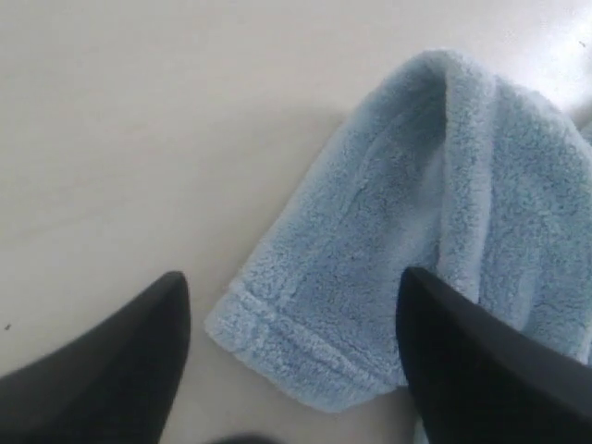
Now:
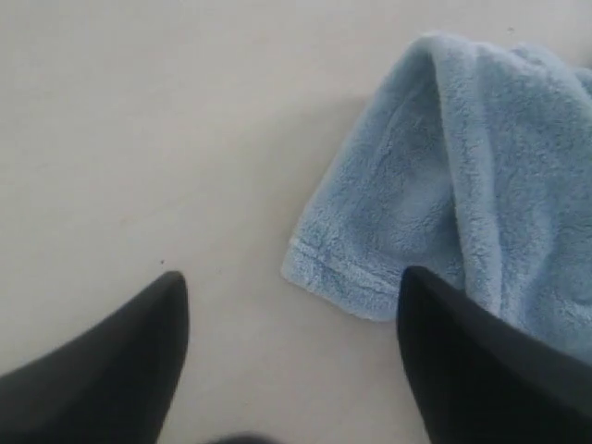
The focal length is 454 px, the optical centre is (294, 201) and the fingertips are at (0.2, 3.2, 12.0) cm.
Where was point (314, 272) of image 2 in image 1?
[252, 334]
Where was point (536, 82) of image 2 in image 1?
[554, 129]
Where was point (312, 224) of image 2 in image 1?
[268, 268]
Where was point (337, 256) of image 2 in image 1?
[291, 316]
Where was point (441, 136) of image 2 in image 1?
[425, 172]
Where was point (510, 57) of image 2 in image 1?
[528, 93]
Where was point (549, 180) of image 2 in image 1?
[545, 247]
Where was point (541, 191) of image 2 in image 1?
[534, 257]
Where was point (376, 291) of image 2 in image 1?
[332, 369]
